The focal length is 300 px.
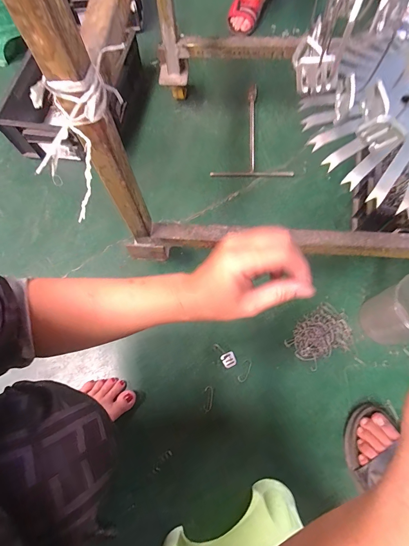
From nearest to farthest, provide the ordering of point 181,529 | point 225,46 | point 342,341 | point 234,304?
point 234,304, point 181,529, point 342,341, point 225,46

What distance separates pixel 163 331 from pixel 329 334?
0.329 m

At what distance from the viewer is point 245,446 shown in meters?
0.538

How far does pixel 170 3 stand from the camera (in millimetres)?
611

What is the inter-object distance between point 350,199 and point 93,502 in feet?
2.394

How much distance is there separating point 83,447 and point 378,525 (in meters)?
0.199

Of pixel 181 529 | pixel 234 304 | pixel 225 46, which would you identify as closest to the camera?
pixel 234 304

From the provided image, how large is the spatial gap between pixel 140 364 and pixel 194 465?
0.201 meters

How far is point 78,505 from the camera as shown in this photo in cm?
21.6

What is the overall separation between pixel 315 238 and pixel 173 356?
341 mm

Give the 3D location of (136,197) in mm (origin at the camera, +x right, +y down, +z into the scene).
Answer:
(-91, -100, 404)

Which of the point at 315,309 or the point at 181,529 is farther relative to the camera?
the point at 315,309

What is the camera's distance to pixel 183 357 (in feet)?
1.946

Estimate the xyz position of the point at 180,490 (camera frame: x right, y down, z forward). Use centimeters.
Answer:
(-4.1, 37.3, 52.4)

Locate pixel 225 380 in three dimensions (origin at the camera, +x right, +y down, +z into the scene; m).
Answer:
(0.040, 0.204, 0.577)

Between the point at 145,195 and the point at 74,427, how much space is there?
1.951ft

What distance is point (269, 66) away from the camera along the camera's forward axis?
83.4cm

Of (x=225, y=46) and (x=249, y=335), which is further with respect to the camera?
(x=225, y=46)

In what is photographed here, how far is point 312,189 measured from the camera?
73.0cm

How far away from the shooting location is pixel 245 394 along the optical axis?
1.863 ft

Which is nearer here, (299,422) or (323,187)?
(299,422)

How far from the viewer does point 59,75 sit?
0.235 m

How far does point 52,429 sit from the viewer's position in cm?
23.5
